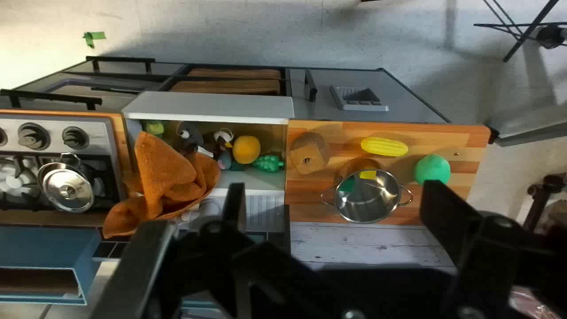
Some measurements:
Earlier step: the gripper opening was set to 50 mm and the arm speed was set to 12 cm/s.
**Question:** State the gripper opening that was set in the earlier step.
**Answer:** The gripper opening was set to 50 mm.

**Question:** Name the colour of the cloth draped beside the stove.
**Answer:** The cloth is orange.

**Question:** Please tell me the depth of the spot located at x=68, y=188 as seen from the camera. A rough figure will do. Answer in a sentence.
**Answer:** The depth of the spot located at x=68, y=188 is 62cm.

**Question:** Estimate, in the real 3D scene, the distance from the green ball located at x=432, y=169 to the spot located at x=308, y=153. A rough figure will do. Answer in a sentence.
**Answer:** The distance separating the green ball located at x=432, y=169 and the spot located at x=308, y=153 is roughly 24cm.

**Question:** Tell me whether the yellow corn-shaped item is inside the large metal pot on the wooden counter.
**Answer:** No, it is outside the pot.

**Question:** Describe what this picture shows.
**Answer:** A robot gripper is positioned over a toy-like kitchen with a stove, an orange cloth, a sink area holding several items, and a wooden counter with a metal pot, a yellow corn-shaped item and a green round object.

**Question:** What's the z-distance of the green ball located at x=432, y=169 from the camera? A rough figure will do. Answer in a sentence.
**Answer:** The camera is separated from the green ball located at x=432, y=169 by 62cm.

